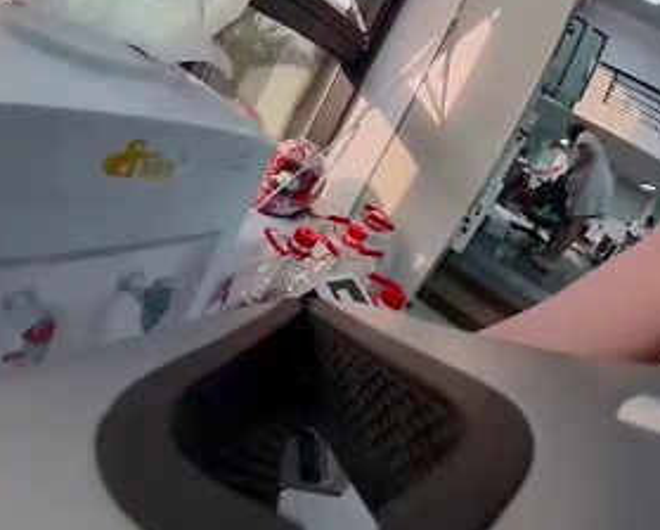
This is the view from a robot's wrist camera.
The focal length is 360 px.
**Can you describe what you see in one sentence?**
A tilted view shows a white water dispenser with taps on the left, several red-capped clear containers beside it near a window, and a person in light clothes standing in the room beyond.

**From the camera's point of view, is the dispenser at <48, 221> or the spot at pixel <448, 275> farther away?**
the spot at pixel <448, 275>

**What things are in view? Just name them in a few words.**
Water dispenser, red-capped containers, window, people, wall

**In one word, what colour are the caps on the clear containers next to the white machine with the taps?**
Red

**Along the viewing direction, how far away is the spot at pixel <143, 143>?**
about 20 cm

